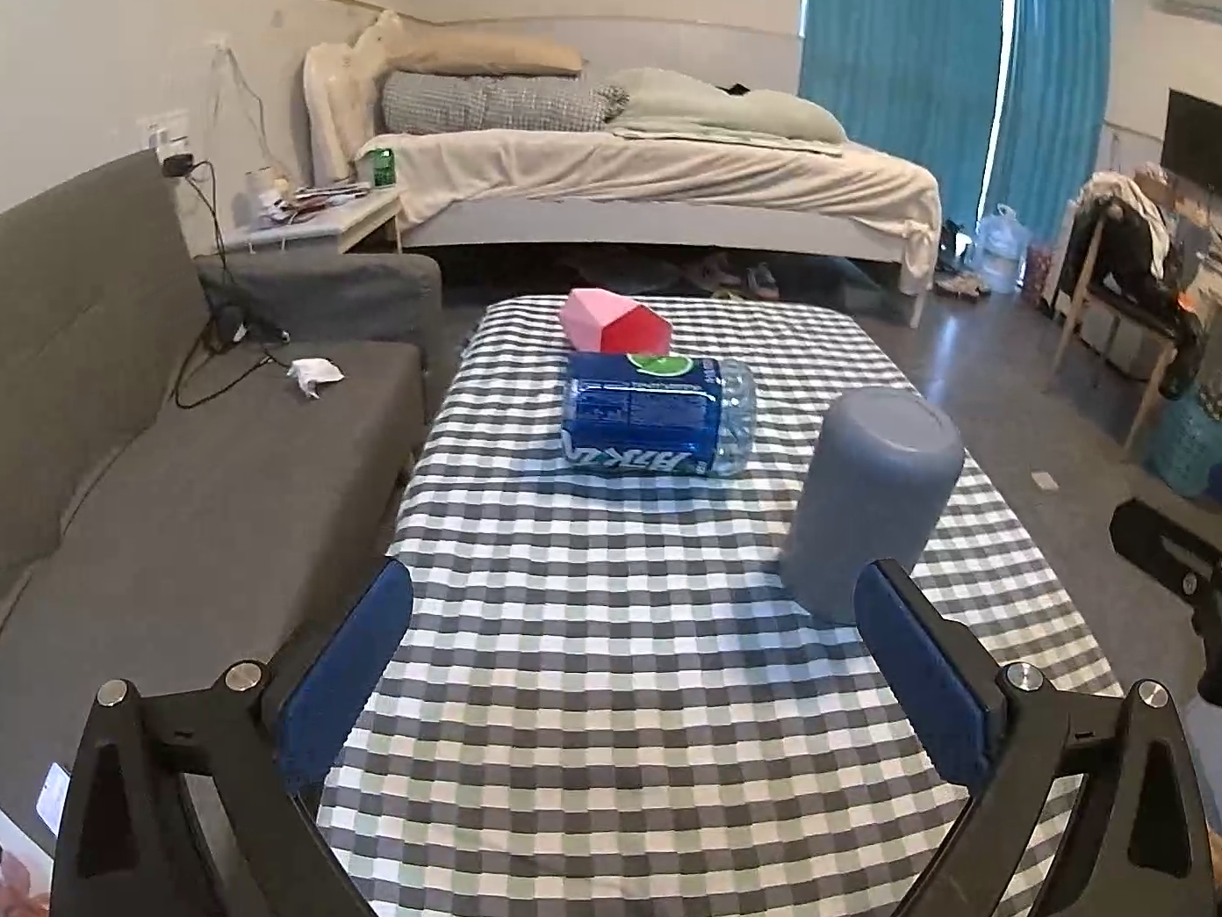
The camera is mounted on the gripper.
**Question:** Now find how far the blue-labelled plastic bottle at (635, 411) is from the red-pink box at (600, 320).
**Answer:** Approx. 11.4 centimetres.

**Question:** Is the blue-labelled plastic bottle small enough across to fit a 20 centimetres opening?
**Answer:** Yes.

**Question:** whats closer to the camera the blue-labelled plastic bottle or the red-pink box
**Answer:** The blue-labelled plastic bottle.

